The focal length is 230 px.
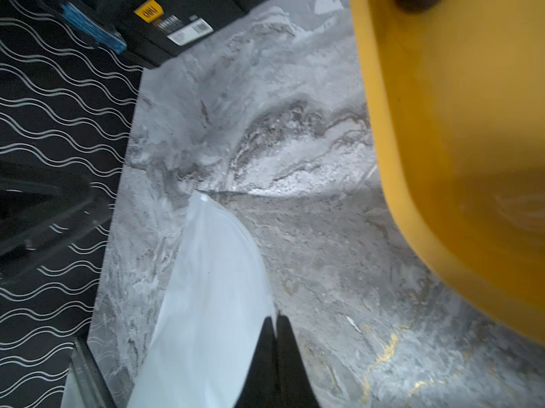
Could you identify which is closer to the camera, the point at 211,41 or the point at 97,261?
the point at 211,41

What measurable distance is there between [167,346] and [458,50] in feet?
1.206

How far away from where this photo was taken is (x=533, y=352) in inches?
3.92

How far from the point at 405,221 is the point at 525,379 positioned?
9.9 cm

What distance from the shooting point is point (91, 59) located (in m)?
0.502

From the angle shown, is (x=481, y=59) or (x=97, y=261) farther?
(x=97, y=261)

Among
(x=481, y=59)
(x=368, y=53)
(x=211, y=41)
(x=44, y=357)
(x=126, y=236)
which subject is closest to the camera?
(x=368, y=53)

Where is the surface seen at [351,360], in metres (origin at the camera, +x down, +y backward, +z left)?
(0.093, -0.147, -0.051)

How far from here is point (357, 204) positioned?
0.523 feet

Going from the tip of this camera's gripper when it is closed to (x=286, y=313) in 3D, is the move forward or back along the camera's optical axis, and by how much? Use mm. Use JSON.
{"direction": "forward", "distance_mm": 86}

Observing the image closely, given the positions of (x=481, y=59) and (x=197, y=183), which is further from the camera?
(x=197, y=183)

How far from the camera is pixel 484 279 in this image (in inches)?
2.40

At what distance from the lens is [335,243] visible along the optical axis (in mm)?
165

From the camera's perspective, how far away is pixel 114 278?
16.65 inches

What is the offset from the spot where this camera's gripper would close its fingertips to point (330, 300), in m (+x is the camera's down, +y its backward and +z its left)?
(0.014, -0.065, -0.038)

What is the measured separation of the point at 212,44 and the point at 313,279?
12.94 inches

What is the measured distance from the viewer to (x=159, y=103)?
41.3 cm

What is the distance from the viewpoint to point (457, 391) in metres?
0.113

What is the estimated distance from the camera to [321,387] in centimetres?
15.6

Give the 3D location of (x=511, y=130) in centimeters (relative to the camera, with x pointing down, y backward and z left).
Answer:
(-3.5, -11.2, -12.1)

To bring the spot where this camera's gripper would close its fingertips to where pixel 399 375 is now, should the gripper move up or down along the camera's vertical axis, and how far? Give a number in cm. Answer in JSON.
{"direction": "down", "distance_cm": 4.2}

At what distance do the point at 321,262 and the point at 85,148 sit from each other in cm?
57.0

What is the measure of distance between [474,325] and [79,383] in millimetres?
625

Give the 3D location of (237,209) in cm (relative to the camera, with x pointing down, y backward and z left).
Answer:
(0.5, -23.7, 3.5)

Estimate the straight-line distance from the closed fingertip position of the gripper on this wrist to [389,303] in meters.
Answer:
0.080

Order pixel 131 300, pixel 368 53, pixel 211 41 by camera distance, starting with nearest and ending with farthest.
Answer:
pixel 368 53, pixel 211 41, pixel 131 300

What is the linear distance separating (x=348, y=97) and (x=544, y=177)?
120 millimetres
